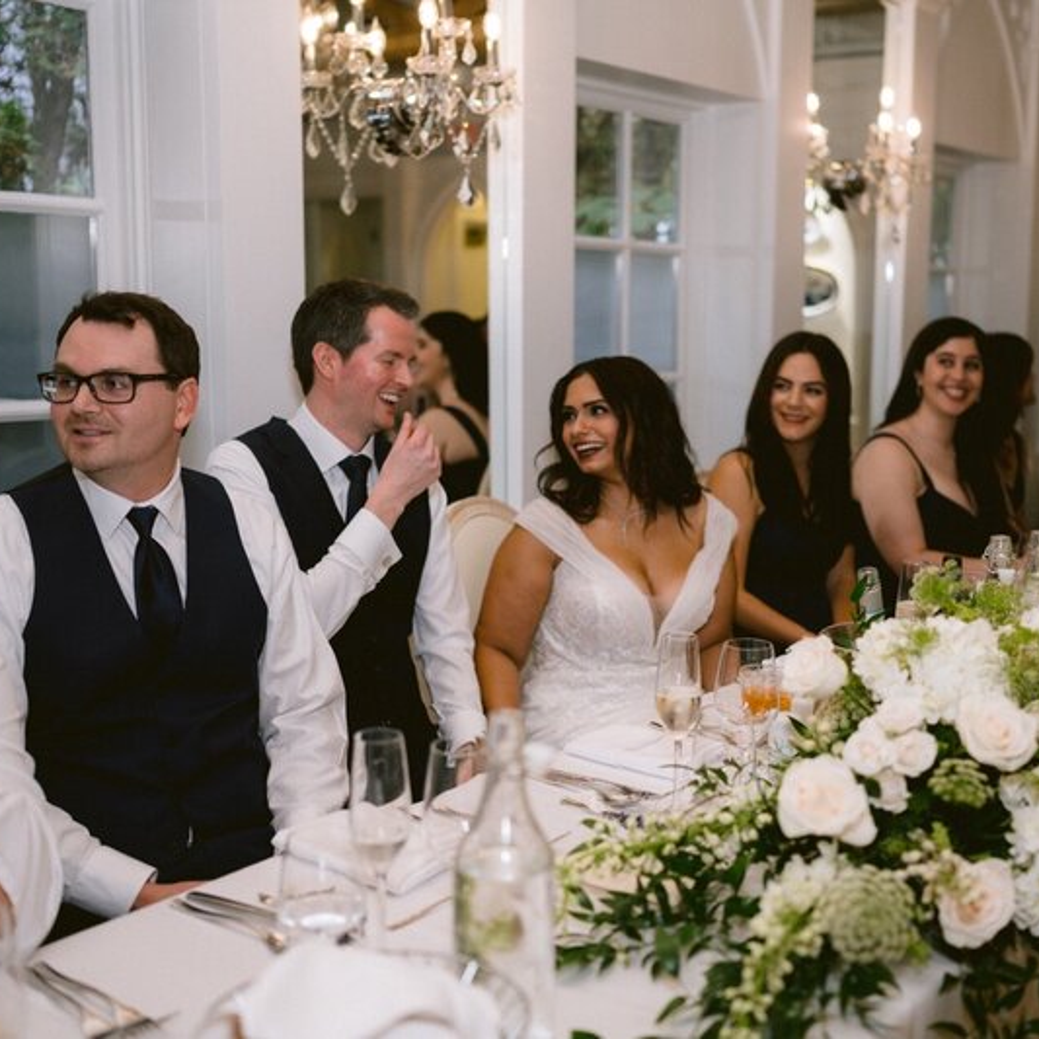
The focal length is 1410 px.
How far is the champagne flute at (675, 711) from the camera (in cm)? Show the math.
Opposite edges: (677, 631), (677, 791)
Physical size: about 23.7 cm
Size in the image = 791 - 631 = 160 px
Distance from the camera = focal length * physical size / size in the image = 1410 * 23.7 / 160 = 208.9 cm
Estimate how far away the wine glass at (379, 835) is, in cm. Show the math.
Opposite edges: (379, 727), (379, 944)
Physical size: about 22.5 cm
Size in the image = 944 - 727 = 217 px
Distance from the camera = focal length * physical size / size in the image = 1410 * 22.5 / 217 = 146.2 cm
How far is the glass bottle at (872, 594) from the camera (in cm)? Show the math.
Opposite edges: (865, 566), (872, 622)
Physical size: about 9.1 cm
Size in the image = sqrt((872 - 865)^2 + (622 - 566)^2) = 56 px
Distance from the camera = focal length * physical size / size in the image = 1410 * 9.1 / 56 = 229.1 cm
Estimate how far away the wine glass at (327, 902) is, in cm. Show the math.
Opposite edges: (274, 903), (368, 903)
Physical size: about 9.2 cm
Size in the image = 368 - 274 = 94 px
Distance from the camera = focal length * physical size / size in the image = 1410 * 9.2 / 94 = 138.0 cm
